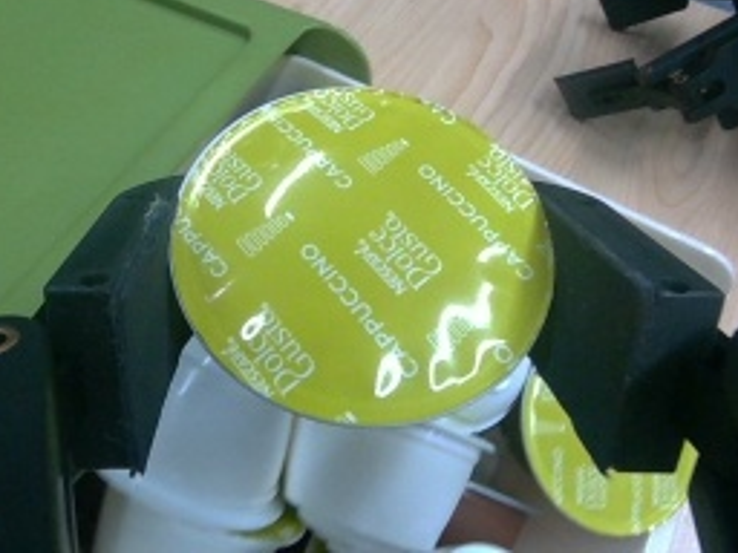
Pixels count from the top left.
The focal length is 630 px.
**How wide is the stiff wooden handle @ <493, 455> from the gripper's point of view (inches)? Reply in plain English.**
This image doesn't seem to have a stiff wooden handle in it.

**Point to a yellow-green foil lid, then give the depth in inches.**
<361, 254>, 3 in

